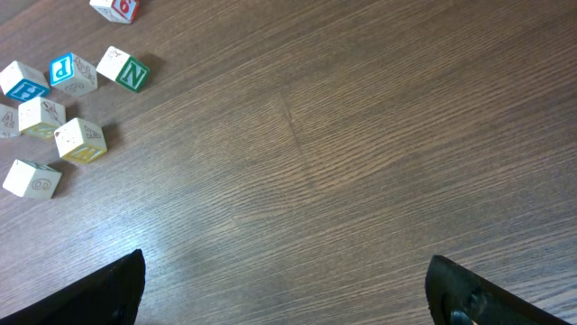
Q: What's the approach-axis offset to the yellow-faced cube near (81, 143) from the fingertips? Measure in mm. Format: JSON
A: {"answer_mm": 185}
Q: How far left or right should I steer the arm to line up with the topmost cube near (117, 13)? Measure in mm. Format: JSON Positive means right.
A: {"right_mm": -187}
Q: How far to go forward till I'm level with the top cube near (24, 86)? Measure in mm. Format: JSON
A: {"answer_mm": 255}
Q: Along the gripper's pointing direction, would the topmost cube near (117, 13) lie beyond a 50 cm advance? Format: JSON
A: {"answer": false}
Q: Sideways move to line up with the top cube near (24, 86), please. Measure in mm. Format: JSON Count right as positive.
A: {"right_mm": -293}
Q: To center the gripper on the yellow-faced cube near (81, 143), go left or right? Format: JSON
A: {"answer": "left"}
